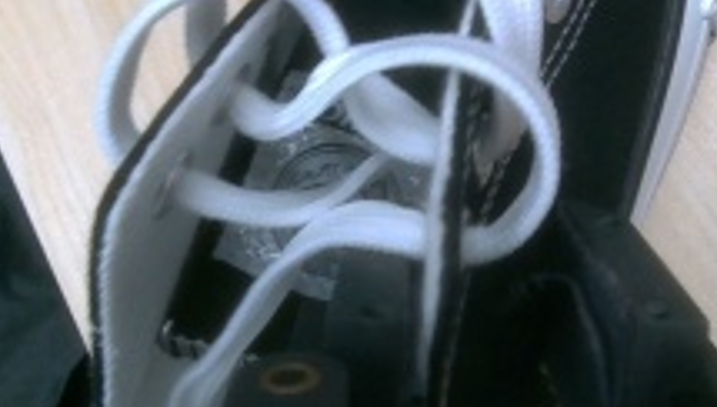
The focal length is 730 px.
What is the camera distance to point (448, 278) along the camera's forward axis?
8.6 cm

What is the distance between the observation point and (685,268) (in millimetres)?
148

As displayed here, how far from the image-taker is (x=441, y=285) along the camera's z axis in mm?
86

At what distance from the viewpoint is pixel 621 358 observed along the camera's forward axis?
0.074 meters

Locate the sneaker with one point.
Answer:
(495, 111)

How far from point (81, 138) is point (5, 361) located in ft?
0.397

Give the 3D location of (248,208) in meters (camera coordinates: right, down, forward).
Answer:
(-0.014, 0.001, 0.098)

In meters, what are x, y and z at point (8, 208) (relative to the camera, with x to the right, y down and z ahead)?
(-0.139, 0.002, 0.299)

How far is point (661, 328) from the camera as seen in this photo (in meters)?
0.071

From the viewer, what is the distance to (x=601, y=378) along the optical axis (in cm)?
7.6

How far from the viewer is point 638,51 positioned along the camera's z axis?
4.03 inches

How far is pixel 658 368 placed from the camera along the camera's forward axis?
0.072 metres
